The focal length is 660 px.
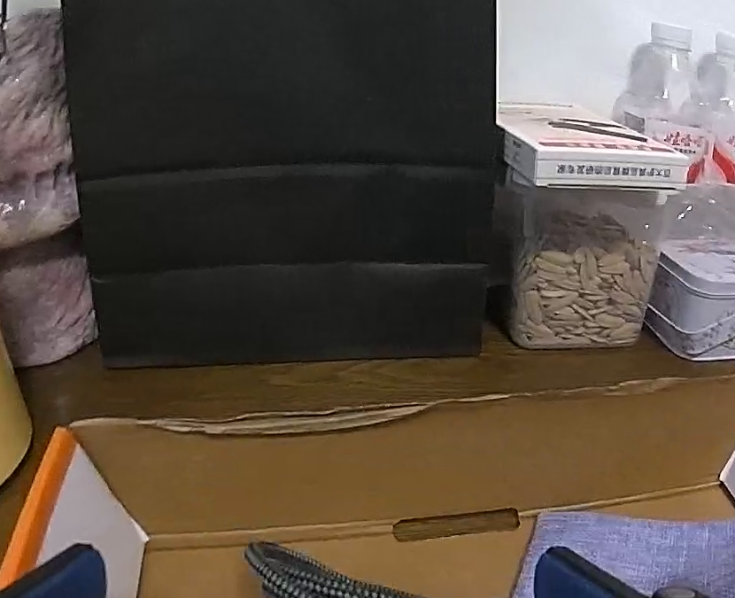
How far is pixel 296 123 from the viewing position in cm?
37.4

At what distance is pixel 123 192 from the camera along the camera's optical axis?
37.9 centimetres

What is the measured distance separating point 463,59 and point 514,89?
0.467 feet

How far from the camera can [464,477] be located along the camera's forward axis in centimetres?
27.7

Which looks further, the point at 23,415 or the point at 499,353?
the point at 499,353

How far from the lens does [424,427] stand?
0.861ft

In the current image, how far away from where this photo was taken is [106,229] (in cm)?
38.6

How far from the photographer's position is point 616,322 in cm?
43.2

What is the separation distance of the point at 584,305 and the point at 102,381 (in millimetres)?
324

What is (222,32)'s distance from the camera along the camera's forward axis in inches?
13.82

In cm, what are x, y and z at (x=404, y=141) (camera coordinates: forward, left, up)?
(37.8, -2.2, 9.3)

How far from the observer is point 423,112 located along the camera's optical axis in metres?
0.371

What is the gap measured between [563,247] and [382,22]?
177 millimetres

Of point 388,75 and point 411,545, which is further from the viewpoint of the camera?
point 388,75

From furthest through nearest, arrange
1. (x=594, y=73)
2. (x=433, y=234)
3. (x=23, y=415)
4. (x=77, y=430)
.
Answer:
(x=594, y=73) → (x=433, y=234) → (x=23, y=415) → (x=77, y=430)

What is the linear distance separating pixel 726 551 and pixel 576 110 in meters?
0.335

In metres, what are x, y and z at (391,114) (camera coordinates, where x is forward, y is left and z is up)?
(0.372, -0.015, 0.107)

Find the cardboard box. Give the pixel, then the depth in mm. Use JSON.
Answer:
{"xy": [499, 462], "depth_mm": 275}
